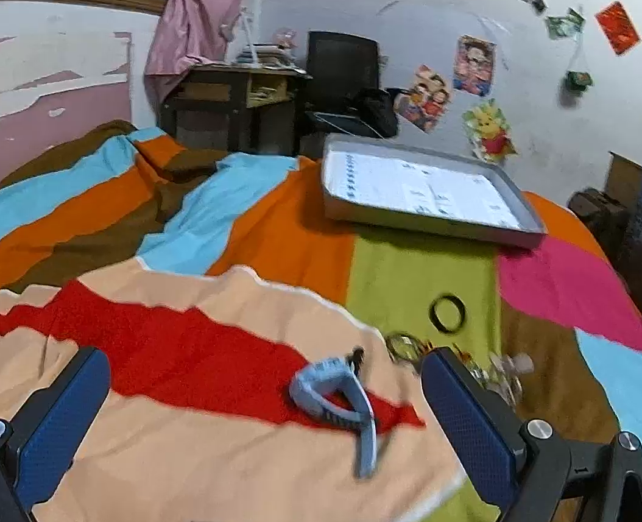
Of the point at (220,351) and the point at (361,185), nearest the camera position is the point at (220,351).
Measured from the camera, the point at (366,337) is 15 inches away.
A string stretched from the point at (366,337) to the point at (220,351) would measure 6 inches.
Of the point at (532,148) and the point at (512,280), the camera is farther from the point at (532,148).
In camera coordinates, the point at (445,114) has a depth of 85 inches.
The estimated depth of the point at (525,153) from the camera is 84 inches.
